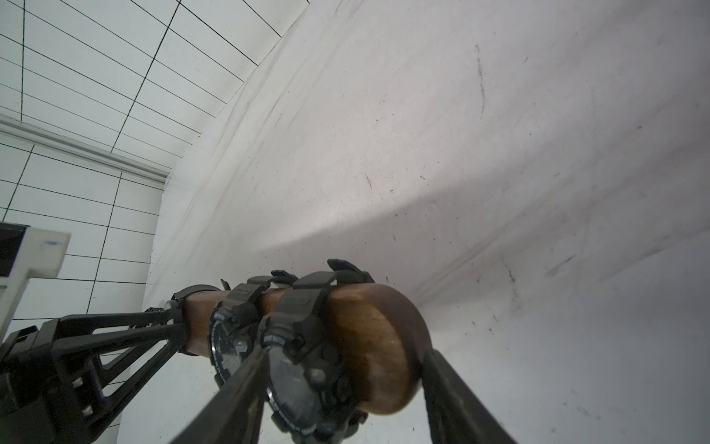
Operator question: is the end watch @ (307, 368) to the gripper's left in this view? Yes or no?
yes
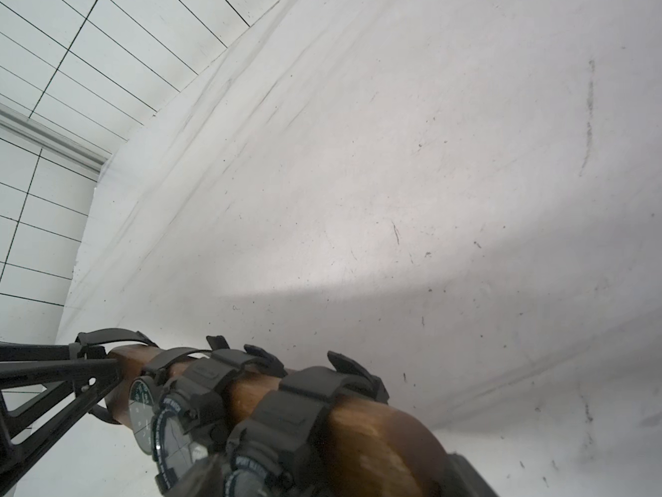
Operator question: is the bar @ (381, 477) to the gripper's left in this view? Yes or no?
no
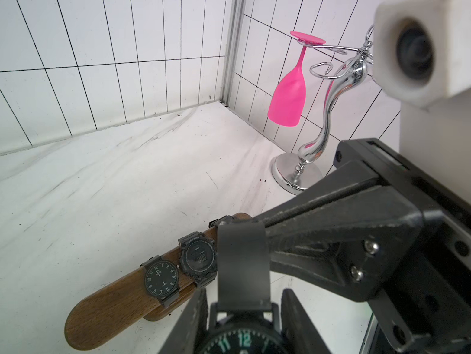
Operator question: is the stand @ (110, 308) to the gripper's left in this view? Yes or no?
yes
